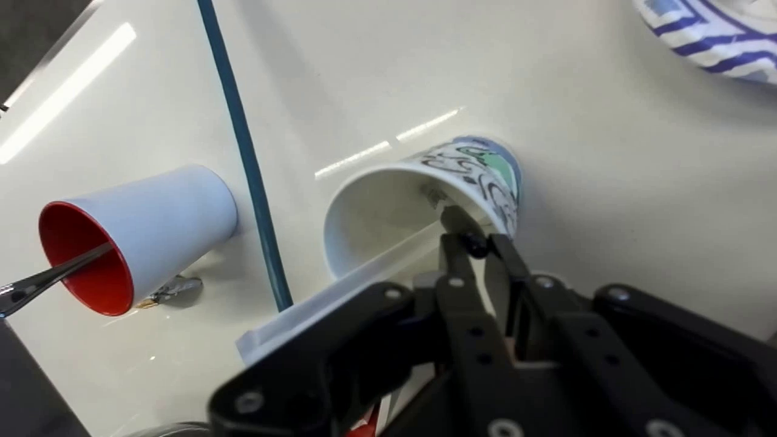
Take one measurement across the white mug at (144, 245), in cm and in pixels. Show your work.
Actual size: about 8.1 cm
Opposite edges: (128, 183), (156, 291)
Size in the image = sqrt((156 - 128)^2 + (291 - 183)^2) = 112 px
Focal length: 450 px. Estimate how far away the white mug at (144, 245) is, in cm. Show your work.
Distance from the camera = focal length * actual size / size in the image = 450 * 8.1 / 112 = 32.5 cm
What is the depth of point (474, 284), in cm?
12.9
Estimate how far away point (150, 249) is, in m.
0.31
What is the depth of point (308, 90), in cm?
31.1
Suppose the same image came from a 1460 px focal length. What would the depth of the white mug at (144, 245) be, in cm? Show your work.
Distance from the camera = focal length * actual size / size in the image = 1460 * 8.1 / 112 = 105.6 cm
